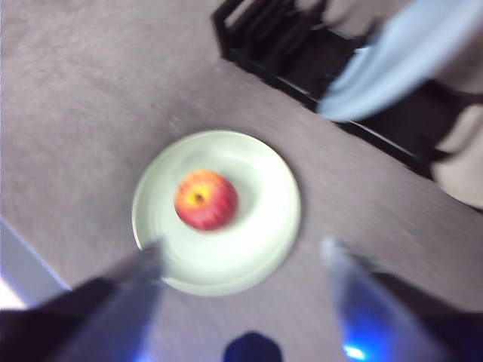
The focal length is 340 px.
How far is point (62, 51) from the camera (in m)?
0.538
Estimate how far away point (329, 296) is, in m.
0.387
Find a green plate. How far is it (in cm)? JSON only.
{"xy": [201, 258], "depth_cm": 41.0}
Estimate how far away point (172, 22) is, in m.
0.533
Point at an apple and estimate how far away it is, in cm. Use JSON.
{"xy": [207, 197], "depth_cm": 36.4}
